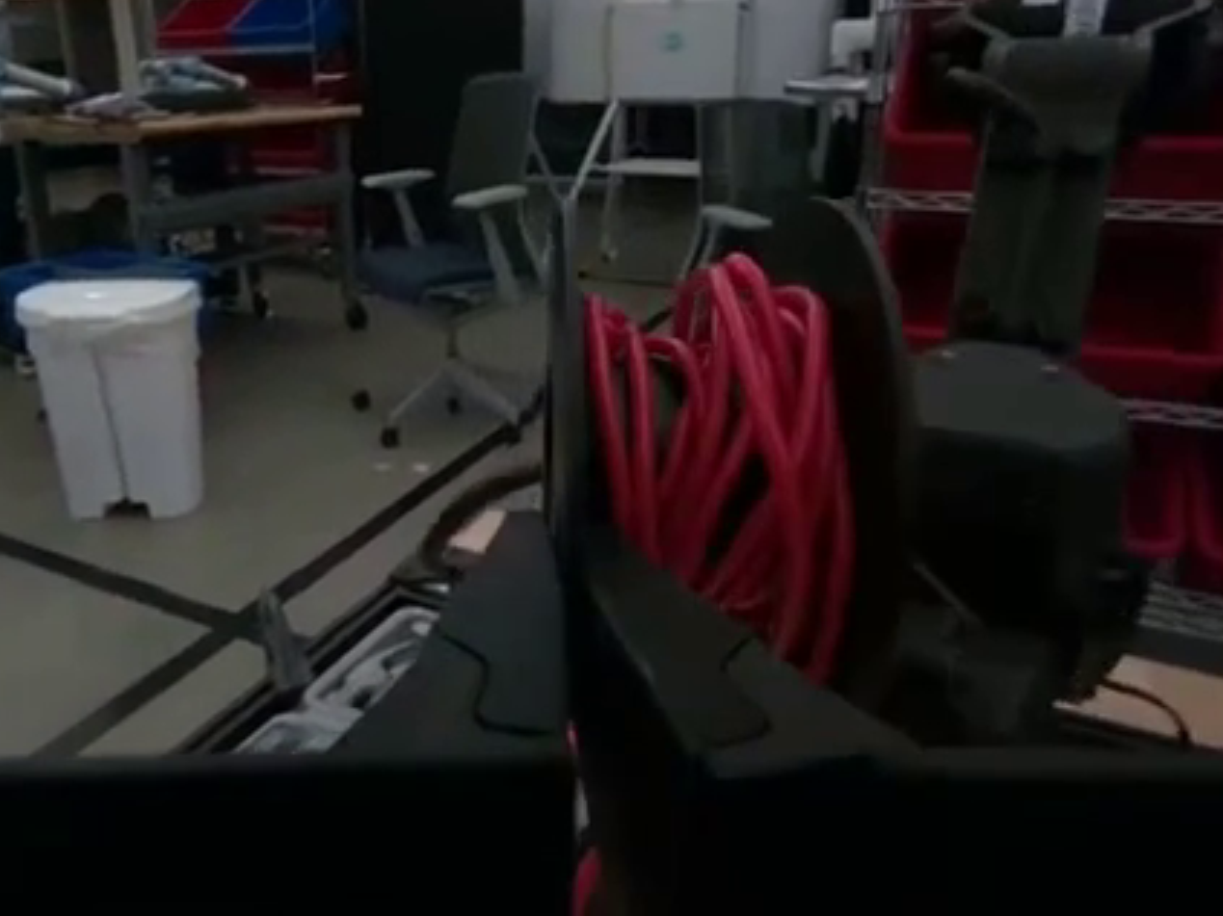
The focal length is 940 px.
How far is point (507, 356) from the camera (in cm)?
365.4
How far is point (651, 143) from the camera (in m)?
5.090
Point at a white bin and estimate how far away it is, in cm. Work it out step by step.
Position in the image: (111, 327)
Edges: (44, 400), (198, 400)
Size in the image = 198 - 44 = 154 px
Physical size ~ 38.7 cm
Depth = focal length * physical size / size in the image = 940 * 38.7 / 154 = 236.2 cm
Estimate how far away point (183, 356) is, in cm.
244.6
